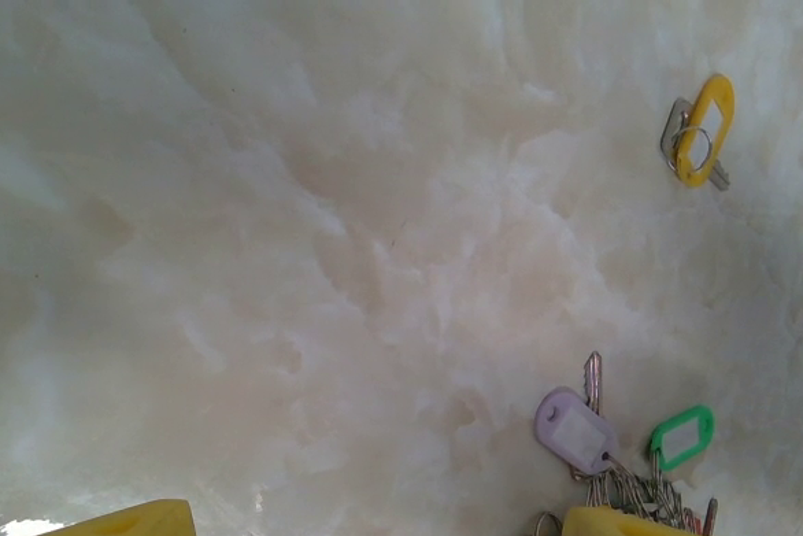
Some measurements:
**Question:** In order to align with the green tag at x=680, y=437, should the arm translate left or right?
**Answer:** right

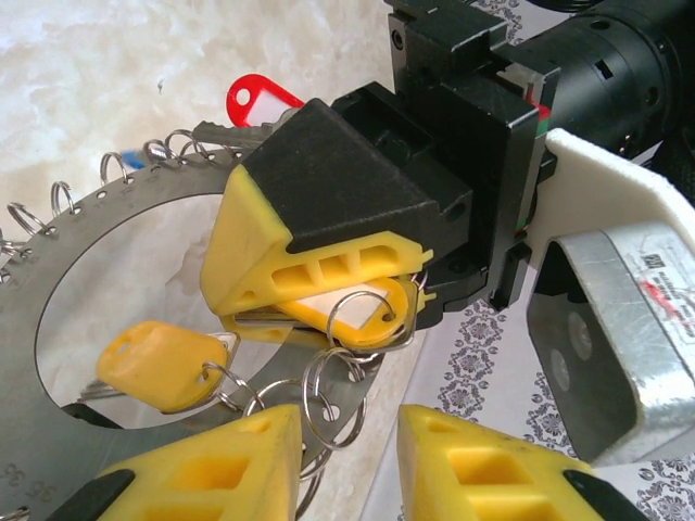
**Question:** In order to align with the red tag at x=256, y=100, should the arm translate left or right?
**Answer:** left

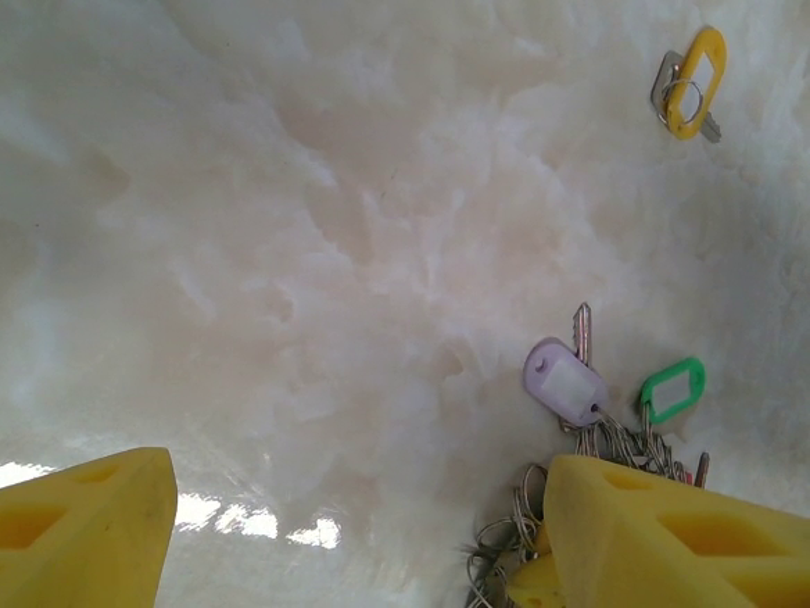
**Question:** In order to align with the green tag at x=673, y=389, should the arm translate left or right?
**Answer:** right

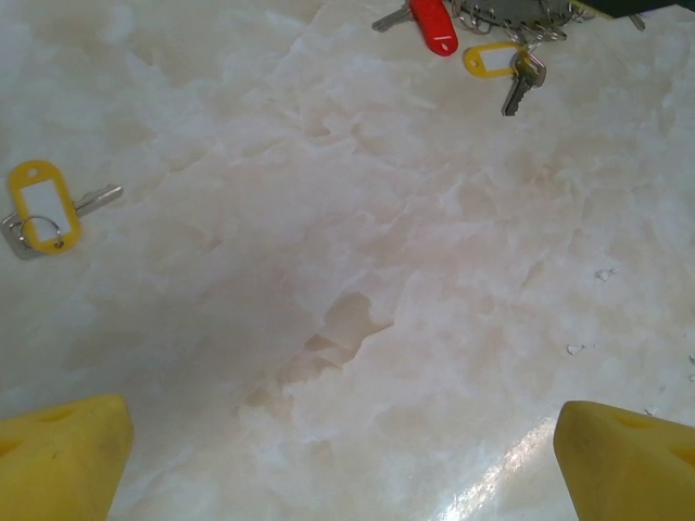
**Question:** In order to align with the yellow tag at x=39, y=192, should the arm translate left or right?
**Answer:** left

